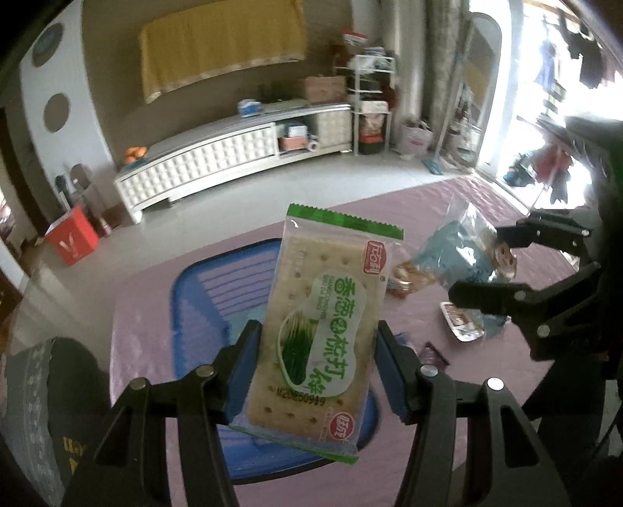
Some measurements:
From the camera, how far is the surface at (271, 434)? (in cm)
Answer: 10.8 centimeters from the camera.
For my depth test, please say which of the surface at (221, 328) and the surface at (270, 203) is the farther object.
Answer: It's the surface at (270, 203).
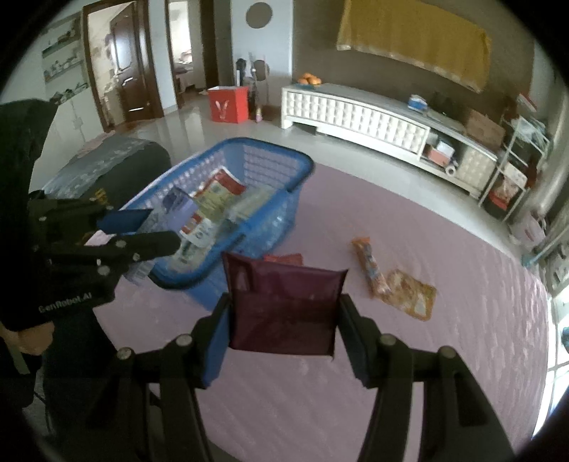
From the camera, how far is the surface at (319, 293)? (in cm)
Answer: 11.0 centimeters from the camera.
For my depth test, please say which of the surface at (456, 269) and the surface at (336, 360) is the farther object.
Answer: It's the surface at (456, 269).
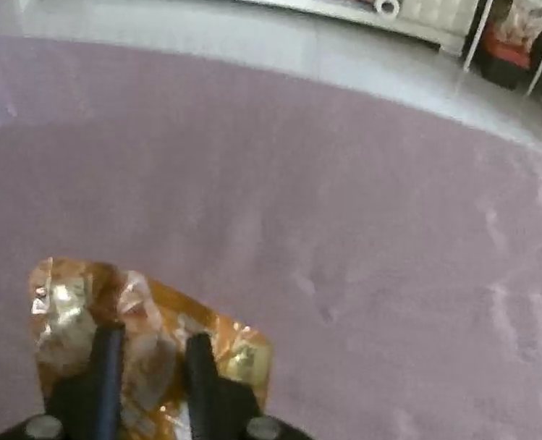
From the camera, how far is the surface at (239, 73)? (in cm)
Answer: 37.3 centimeters from the camera.
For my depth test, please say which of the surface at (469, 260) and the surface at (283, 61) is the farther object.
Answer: It's the surface at (283, 61).
